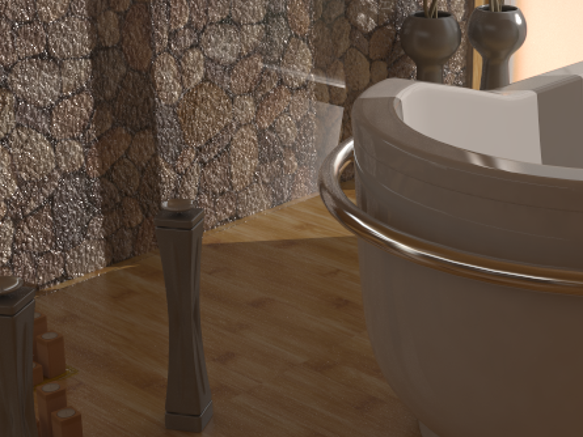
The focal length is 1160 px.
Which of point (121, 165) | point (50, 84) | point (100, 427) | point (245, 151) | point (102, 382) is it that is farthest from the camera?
point (245, 151)

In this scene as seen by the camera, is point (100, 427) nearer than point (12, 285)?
No

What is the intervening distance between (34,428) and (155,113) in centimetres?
129

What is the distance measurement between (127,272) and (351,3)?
44.2 inches

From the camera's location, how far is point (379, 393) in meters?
2.53

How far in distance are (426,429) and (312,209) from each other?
1.37 meters

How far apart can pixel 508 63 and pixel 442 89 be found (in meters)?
1.97

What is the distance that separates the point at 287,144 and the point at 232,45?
405mm

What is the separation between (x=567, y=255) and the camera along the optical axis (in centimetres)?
175

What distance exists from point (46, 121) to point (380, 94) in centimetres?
106

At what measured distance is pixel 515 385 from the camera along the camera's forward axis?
6.16 feet

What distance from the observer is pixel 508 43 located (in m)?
3.76

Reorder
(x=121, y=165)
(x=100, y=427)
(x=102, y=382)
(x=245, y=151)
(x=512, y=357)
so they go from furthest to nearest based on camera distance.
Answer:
(x=245, y=151), (x=121, y=165), (x=102, y=382), (x=100, y=427), (x=512, y=357)

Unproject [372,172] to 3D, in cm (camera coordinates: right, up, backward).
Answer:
(14, 8, -199)

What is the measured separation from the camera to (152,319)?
2900mm

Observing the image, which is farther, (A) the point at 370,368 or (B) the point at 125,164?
(B) the point at 125,164

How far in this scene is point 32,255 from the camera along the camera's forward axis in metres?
2.99

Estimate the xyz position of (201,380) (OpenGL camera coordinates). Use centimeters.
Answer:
(-18, -33, -239)

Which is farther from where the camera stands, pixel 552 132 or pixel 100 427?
pixel 552 132

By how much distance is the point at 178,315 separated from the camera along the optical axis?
7.68 feet

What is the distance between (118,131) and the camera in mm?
3087

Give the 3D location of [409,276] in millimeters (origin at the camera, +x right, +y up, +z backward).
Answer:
(199, -98, -1954)

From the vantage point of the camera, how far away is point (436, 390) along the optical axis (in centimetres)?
200
